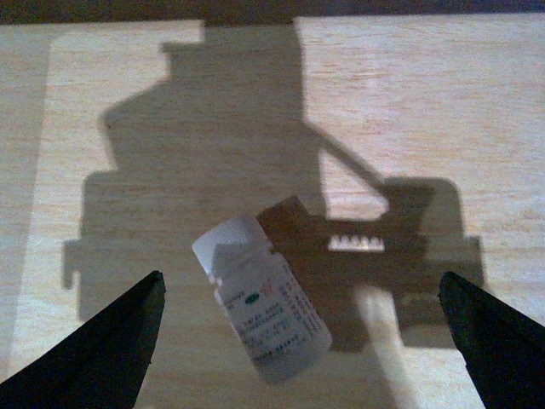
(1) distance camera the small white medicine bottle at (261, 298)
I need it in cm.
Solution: 10.7cm
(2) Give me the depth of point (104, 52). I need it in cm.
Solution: 16.0cm
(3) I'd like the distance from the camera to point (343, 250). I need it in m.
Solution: 0.136m
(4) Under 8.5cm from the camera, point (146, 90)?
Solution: no
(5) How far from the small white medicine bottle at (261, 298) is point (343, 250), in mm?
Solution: 45mm
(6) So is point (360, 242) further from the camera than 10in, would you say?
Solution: no
